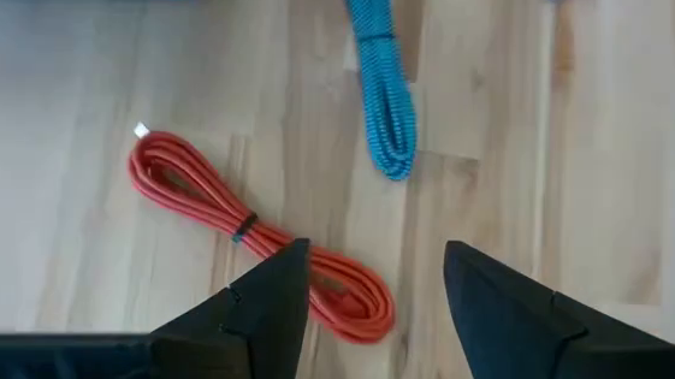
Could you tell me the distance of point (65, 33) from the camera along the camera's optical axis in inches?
7.94

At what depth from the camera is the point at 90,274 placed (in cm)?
18.9

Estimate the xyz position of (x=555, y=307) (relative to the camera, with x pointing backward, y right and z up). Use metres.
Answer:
(-0.067, 0.038, -0.021)

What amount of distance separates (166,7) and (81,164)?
0.094 meters

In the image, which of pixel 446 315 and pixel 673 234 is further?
pixel 673 234

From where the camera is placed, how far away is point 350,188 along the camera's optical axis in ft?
0.706

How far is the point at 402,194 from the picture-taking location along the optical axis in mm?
219

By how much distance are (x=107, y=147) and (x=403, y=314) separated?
0.579 ft

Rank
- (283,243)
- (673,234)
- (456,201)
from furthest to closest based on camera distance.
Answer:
1. (673,234)
2. (456,201)
3. (283,243)

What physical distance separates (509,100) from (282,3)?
14.7 centimetres

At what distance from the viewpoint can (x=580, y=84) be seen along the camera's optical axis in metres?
0.249

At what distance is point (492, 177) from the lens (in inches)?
9.05

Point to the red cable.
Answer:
[253, 232]

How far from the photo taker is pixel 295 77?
0.716ft

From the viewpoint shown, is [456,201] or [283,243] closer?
[283,243]

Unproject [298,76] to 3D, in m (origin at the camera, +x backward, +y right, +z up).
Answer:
(-0.219, -0.021, 0.063)

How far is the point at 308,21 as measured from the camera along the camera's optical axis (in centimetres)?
22.4

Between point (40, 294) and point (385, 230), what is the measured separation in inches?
6.76
